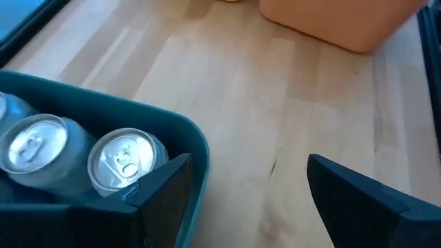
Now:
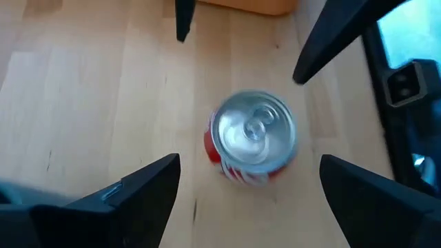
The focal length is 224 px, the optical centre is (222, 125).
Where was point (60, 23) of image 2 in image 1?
[202, 26]
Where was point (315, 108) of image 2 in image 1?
[381, 123]
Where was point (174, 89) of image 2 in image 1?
[273, 83]
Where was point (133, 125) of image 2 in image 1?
[239, 99]
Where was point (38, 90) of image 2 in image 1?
[180, 62]
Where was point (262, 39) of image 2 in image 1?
[344, 67]
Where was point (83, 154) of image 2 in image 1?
[201, 107]
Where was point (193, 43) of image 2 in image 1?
[292, 58]
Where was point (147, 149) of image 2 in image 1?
[246, 116]
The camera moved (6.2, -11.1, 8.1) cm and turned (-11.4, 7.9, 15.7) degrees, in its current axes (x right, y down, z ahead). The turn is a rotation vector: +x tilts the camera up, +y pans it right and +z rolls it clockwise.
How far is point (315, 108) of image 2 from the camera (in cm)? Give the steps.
Match in image 1: (381, 123)
Lens distortion: small
Corrected for the turn = (381, 123) rotated by (11.4, -7.9, -15.7) degrees = (332, 43)
Shift in y = 43 - 108 = -65 px
Pixels from centre = 43 - 125 = -82 px
Depth = (focal length * move down - pixels from centre * move ahead) / shift = (224 * (-11.1) - (-82) * 8.1) / (-65) = (-2486.4 - (-664.2)) / (-65) = -1822.2 / (-65) = 28.0 cm
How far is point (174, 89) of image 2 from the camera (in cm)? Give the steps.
Match in image 1: (273, 83)
Lens distortion: small
Corrected for the turn = (273, 83) rotated by (11.4, -7.9, -15.7) degrees = (224, 27)
Shift in y = 27 - 89 = -62 px
Pixels from centre = 27 - 125 = -98 px
Depth = (focal length * move down - pixels from centre * move ahead) / shift = (224 * (-11.1) - (-98) * 8.1) / (-62) = (-2486.4 - (-793.8)) / (-62) = -1692.6 / (-62) = 27.3 cm
